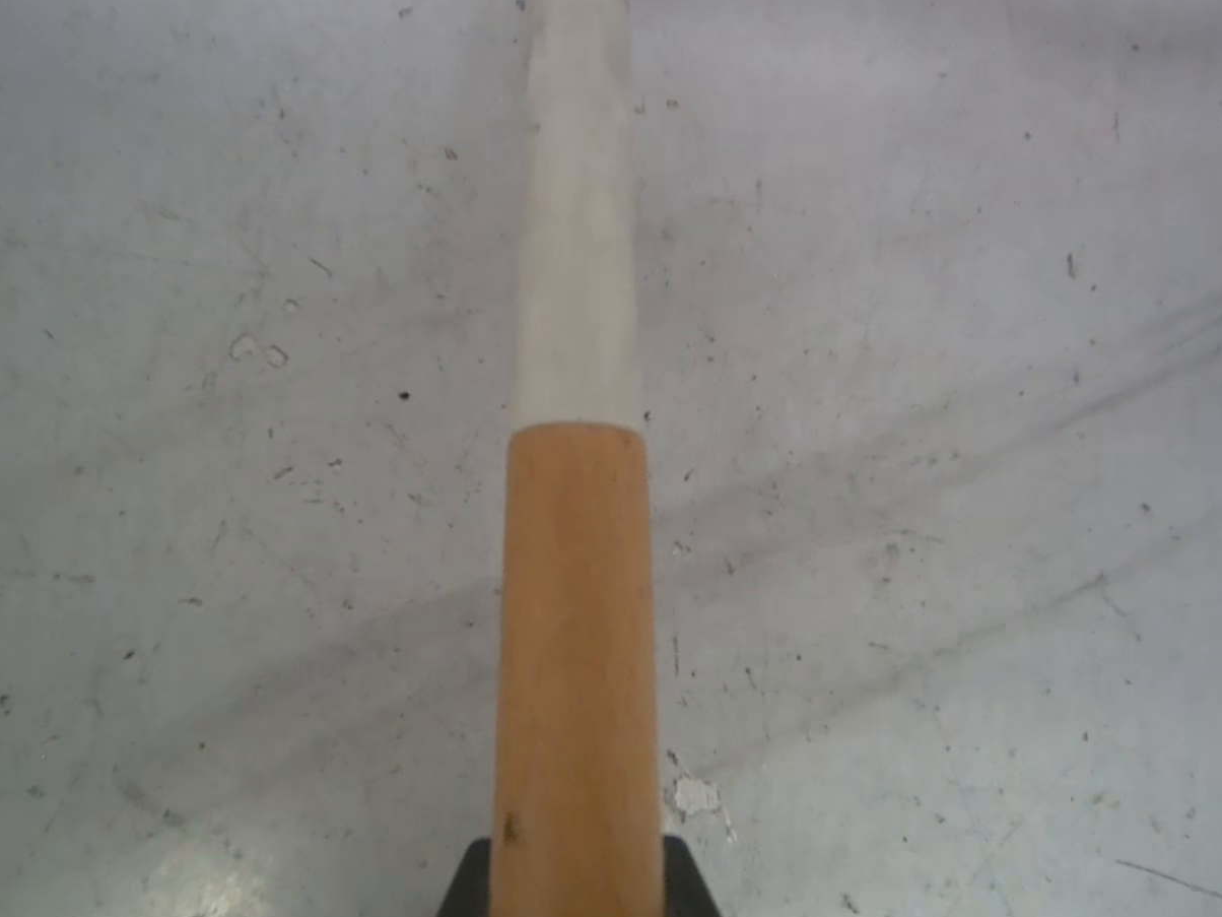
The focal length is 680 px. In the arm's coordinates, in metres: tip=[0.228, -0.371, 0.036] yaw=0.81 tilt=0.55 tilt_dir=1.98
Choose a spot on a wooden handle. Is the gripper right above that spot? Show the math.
Wooden handle: pixel (575, 817)
Where the gripper would land: (553, 867)
Error right in the image ≈ -0.002 m
Error up in the image ≈ 0.015 m
Image right, in the arm's axes = (cos(yaw), sin(yaw)) = (cos(0.81), sin(0.81)) = (0.689, 0.724)
Image up, in the arm's axes = (-sin(yaw), cos(yaw)) = (-0.724, 0.689)
Move = error right × image right + error up × image up = -0.002 × (0.689, 0.724) + 0.015 × (-0.724, 0.689) = (-0.012, 0.009) m
Target = tip + move = (0.228, -0.371) + (-0.012, 0.009) = (0.216, -0.362) m
Length of the move = √((-0.012)² + 0.009²) = 0.015 m
Lined up (within 0.02 m)? 0.015 < 0.02, so yes
